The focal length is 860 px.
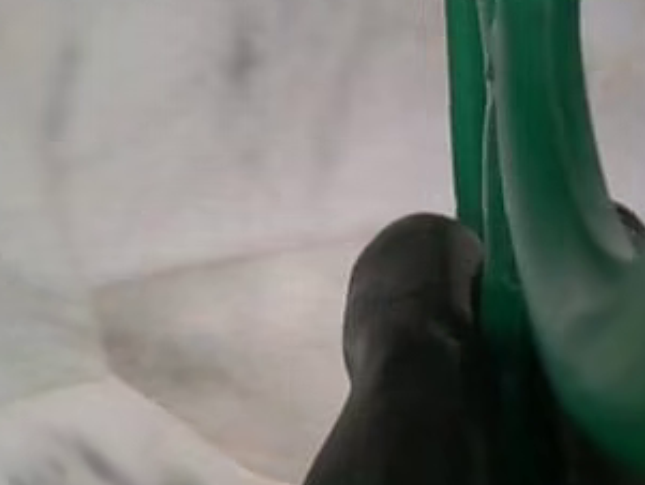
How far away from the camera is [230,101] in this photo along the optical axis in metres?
0.76

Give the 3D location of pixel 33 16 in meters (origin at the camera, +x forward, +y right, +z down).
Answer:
(0.862, -0.275, -0.217)

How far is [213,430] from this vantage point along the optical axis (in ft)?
2.65

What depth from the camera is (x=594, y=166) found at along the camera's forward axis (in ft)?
0.28

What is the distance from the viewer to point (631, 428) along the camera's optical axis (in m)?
0.08

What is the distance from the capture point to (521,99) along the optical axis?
0.08 meters

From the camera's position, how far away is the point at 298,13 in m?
0.72

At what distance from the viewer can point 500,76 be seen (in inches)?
3.36

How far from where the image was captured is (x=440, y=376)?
7.8cm

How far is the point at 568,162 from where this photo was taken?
0.280 ft

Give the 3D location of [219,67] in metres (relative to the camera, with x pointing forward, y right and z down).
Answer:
(0.763, -0.088, -0.151)
